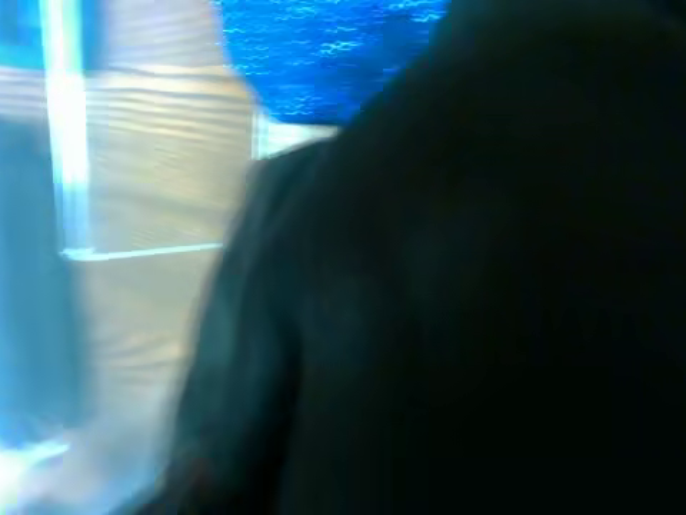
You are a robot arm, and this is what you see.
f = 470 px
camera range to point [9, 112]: 13.1 in
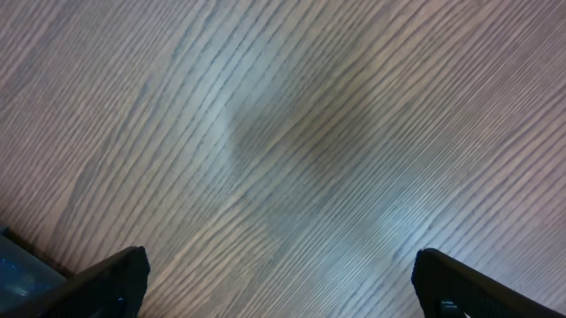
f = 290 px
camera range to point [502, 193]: 10.9 in
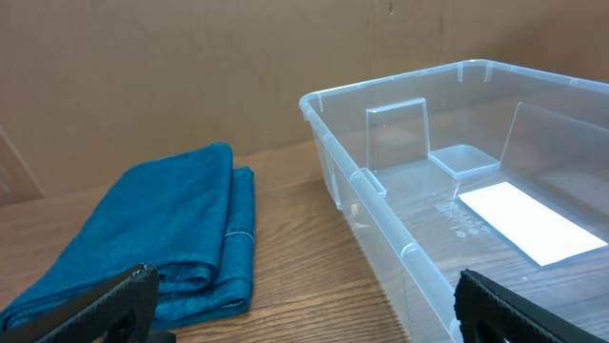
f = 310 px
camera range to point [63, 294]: 10.8 in
